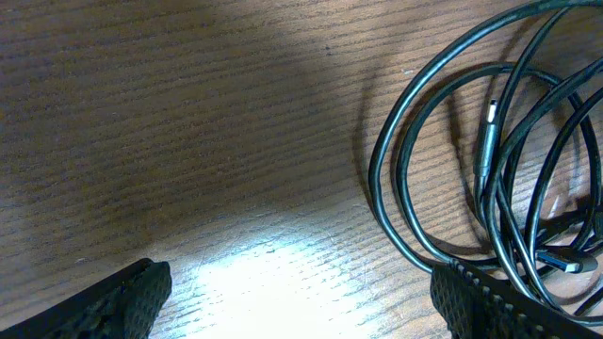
depth reading for the spot at pixel x=298, y=202 ... 12 centimeters
the spot at pixel x=19, y=198 depth ... 10 centimeters
camera depth of the spot at pixel x=346, y=51 ... 12 centimeters
farther from viewpoint the spot at pixel x=71, y=72 vs the spot at pixel x=578, y=293 ... The spot at pixel x=578, y=293
